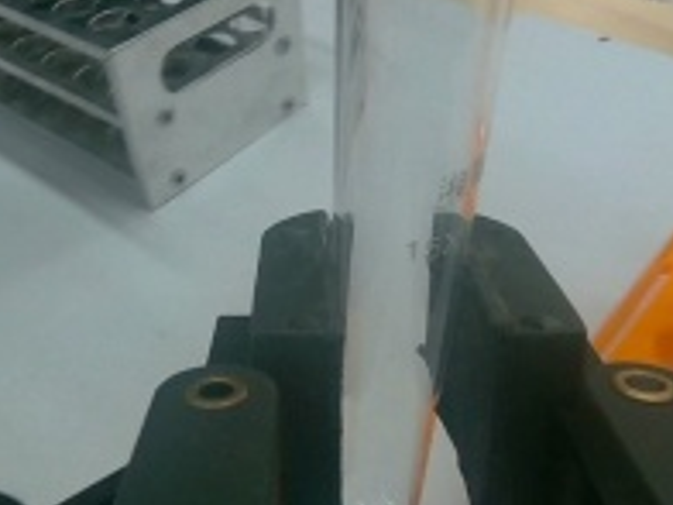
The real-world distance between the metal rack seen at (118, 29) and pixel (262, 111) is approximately 8 cm.
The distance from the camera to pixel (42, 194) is 33 cm.
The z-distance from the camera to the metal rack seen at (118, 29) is 28 cm.
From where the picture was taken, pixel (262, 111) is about 35 cm away.
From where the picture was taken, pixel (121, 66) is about 27 cm away.
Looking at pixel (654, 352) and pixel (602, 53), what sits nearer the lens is pixel (654, 352).
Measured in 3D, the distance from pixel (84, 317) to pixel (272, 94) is 14 cm.
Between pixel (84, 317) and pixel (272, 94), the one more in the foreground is pixel (84, 317).
